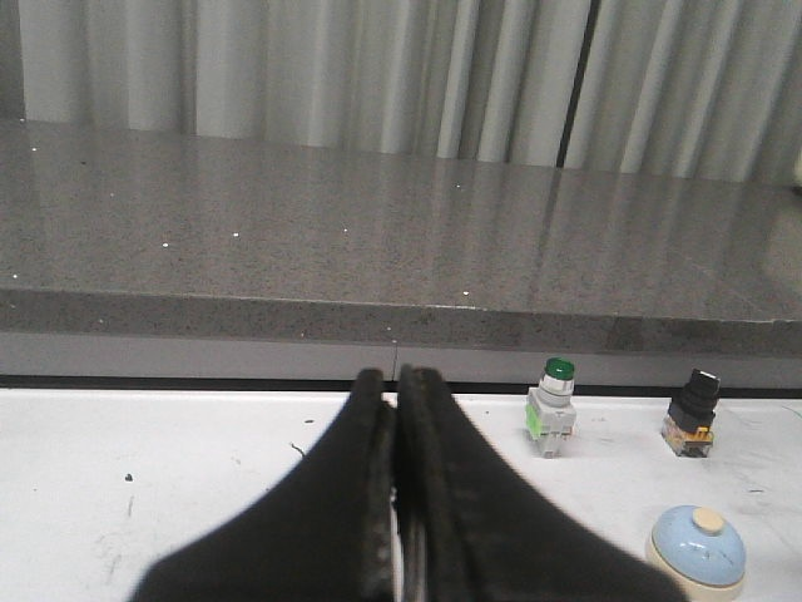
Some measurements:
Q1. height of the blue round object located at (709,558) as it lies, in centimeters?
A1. 3.7

